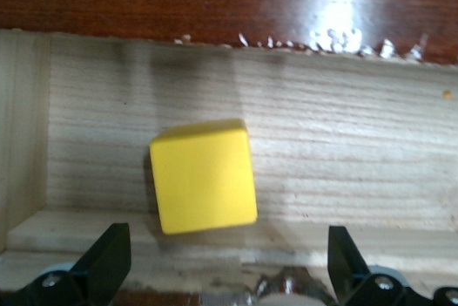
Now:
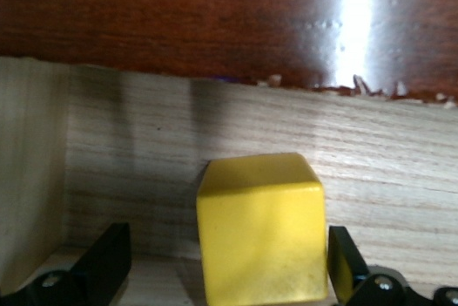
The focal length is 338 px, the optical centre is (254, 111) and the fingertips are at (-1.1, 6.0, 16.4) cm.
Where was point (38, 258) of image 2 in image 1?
[28, 210]
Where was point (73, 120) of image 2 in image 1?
[54, 99]
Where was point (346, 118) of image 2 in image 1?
[278, 88]
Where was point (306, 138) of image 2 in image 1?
[246, 106]
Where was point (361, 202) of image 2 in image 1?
[296, 158]
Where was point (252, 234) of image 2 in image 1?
[195, 172]
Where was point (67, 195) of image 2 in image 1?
[50, 162]
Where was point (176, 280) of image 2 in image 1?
[142, 224]
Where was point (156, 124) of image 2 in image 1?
[122, 99]
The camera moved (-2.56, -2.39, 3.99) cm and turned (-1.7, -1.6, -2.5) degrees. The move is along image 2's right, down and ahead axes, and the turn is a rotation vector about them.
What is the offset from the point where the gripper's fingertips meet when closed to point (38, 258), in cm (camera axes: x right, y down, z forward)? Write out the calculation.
Same point in image 1: (28, 210)
Lens distortion: small
Corrected for the turn = (28, 210) rotated by (1.7, 1.6, 2.5) degrees = (39, 188)
Shift in y = 188 - 258 = -70 px
Pixels from centre = 188 - 111 = 77 px
Depth = (focal length · move down - pixels from centre · move ahead) / shift = (338 · (-2.39) - 77 · 3.99) / (-70) = (-807.82 - 307.23) / (-70) = -1115.05 / (-70) = 15.9 cm
Right of the camera ≈ -10.3 cm
Down from the camera ≈ 7.1 cm
From the fingertips = (right, down, depth) - fingertips = (-10.3, 7.1, 15.9) - (-1.1, 6.0, 16.4) = (-9.2, 1.1, -0.5) cm
Between the fingers? no
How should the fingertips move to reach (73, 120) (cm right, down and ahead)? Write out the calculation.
Same point in image 1: (54, 99)
Lens distortion: small
Corrected for the turn = (54, 99) rotated by (1.7, 1.6, 2.5) degrees = (67, 81)
Shift in y = 81 - 120 = -39 px
Pixels from centre = 81 - 111 = -30 px
Depth = (focal length · move down - pixels from centre · move ahead) / shift = (338 · (-2.39) - (-30) · 3.99) / (-39) = (-807.82 - (-119.7)) / (-39) = -688.12 / (-39) = 17.6 cm
Right of the camera = (x - centre x) · depth / focal length = (73 - 254) · 17.6 / 338 = -9.4 cm
Down from the camera = (y - centre y) · depth / focal length = (120 - 111) · 17.6 / 338 = 0.5 cm
From the fingertips = (right, down, depth) - fingertips = (-9.4, 0.5, 17.6) - (-1.1, 6.0, 16.4) = (-8.3, -5.5, 1.2) cm
Between the fingers? no
